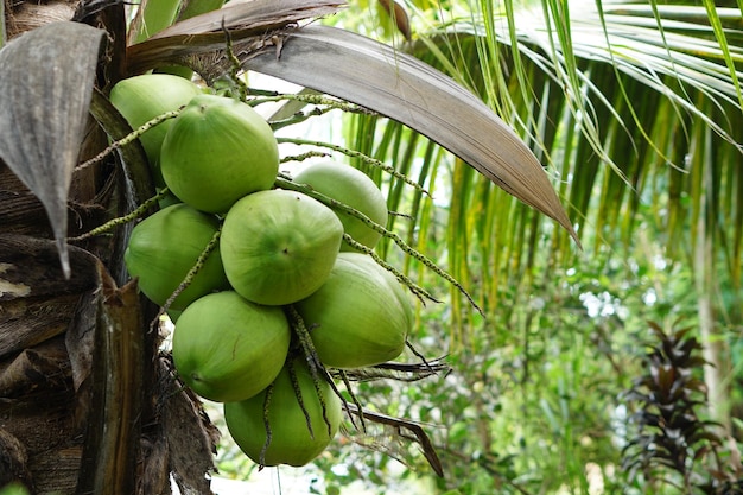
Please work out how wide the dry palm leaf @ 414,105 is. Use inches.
Approx. 3.9 in
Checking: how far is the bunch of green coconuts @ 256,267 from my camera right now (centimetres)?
Approx. 181.2 cm
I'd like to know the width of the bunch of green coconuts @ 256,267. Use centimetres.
Approx. 37.7 cm
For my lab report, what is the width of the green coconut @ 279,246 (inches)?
Approx. 7.2 in
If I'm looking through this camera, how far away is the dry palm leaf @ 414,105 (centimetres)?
Approx. 198.6 cm
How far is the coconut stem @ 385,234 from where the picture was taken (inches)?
Approx. 78.5 in
